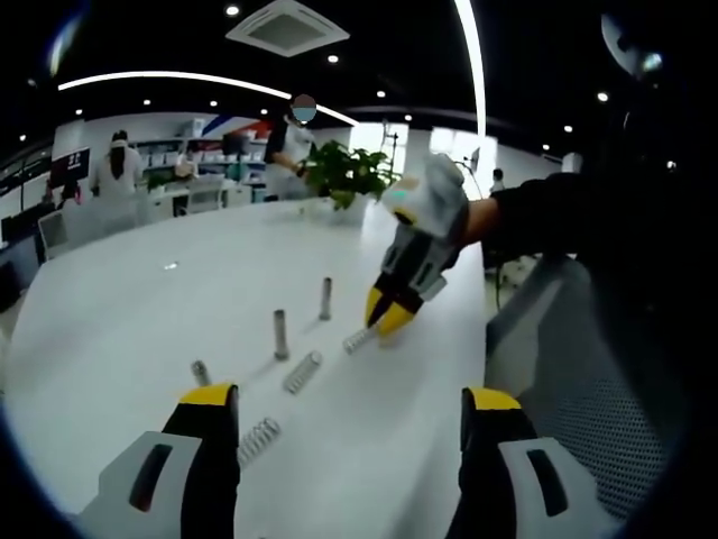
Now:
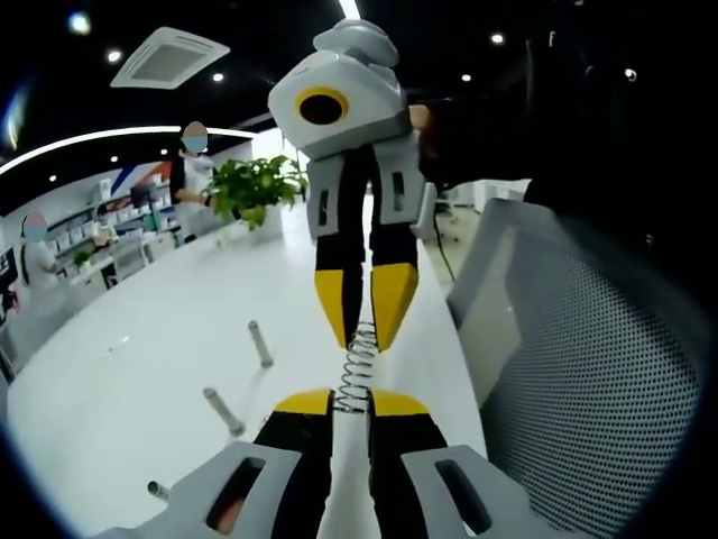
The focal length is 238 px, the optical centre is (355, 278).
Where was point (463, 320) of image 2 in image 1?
[496, 345]
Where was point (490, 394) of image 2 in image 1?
hidden
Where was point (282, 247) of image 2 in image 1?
[358, 235]
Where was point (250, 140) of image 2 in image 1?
[351, 127]
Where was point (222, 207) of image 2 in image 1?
[314, 181]
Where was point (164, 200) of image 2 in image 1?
[252, 156]
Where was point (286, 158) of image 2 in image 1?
[385, 156]
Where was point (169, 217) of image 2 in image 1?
[253, 173]
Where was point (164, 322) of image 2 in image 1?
[233, 258]
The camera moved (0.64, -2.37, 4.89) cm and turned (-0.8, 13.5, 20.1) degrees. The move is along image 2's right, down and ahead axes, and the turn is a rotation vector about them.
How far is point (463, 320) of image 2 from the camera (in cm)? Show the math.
In image 1: (496, 345)
Lens distortion: too large to triangulate
Estimated depth ≈ 31.2 cm
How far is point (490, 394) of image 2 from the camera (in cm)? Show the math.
In image 1: hidden, so can't triangulate
Estimated depth ≈ 20.0 cm
